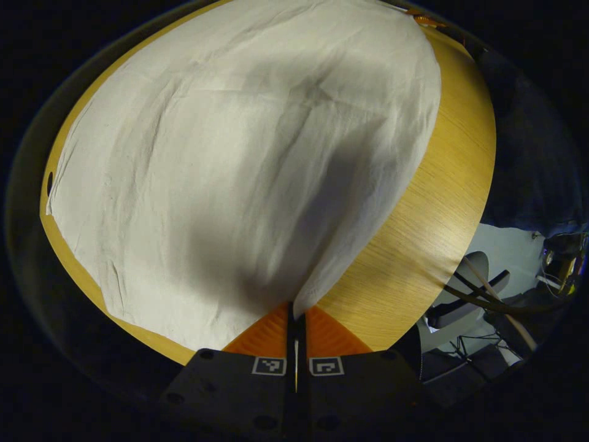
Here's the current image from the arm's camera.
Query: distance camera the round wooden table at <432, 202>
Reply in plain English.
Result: The round wooden table at <432, 202> appears at a camera distance of 13.8 centimetres.
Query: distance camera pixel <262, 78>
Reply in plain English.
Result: Pixel <262, 78> appears at a camera distance of 11.2 centimetres.
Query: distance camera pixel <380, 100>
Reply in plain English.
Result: Pixel <380, 100> appears at a camera distance of 11.4 centimetres.
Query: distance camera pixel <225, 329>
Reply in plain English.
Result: Pixel <225, 329> appears at a camera distance of 16.0 centimetres.
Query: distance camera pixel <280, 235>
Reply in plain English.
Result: Pixel <280, 235> appears at a camera distance of 14.2 centimetres.
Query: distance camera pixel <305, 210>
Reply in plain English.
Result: Pixel <305, 210> appears at a camera distance of 13.7 centimetres.
